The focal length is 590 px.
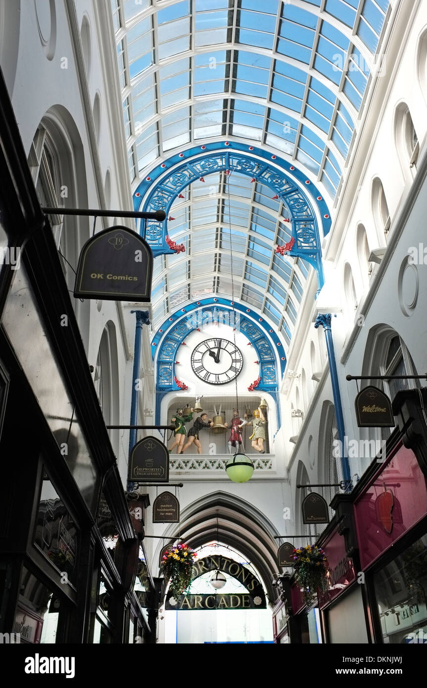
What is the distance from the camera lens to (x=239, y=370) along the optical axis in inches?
916

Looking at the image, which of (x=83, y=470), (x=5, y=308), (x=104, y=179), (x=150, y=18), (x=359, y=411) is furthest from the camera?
(x=150, y=18)

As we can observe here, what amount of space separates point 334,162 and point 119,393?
7640mm

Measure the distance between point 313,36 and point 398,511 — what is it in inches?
409

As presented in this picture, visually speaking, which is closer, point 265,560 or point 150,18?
point 150,18

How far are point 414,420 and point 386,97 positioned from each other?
601 centimetres

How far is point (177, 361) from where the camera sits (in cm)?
2328

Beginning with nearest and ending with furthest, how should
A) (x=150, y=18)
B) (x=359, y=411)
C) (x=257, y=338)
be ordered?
(x=359, y=411) < (x=150, y=18) < (x=257, y=338)

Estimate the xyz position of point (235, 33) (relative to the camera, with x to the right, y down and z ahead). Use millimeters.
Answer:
(528, -7535, 14242)

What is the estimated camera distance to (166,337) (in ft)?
76.3

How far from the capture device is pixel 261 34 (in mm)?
14016

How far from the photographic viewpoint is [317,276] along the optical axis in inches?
579

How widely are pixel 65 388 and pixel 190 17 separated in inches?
441

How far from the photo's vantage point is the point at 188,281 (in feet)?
75.6

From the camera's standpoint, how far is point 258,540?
23250 mm

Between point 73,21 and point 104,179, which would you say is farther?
point 104,179

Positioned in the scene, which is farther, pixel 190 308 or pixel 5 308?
pixel 190 308

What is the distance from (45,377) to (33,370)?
1.34 feet

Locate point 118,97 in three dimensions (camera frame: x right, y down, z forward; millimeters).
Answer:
(-1699, -4410, 10492)

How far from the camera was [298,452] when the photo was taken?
736 inches

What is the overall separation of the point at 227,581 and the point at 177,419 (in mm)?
9489

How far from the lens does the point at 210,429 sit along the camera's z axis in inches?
895

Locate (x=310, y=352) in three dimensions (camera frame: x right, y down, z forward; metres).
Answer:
(2.87, 0.24, 17.36)
